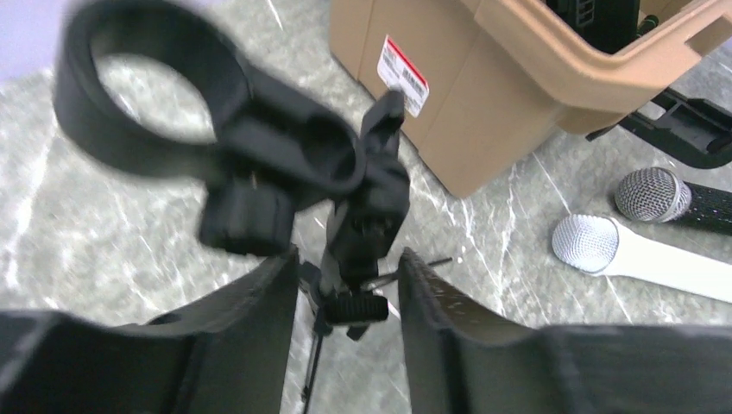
Operator: What's the distance to the black microphone located at (665, 195) from the camera position, in centimetres?
Robot: 31.1
Operator: farther from camera: the white microphone located at (639, 259) than the surface at (552, 197)?
Robot: no
Operator: What distance separates the surface at (353, 29) from the camera, in centimetres?
Robot: 30.7
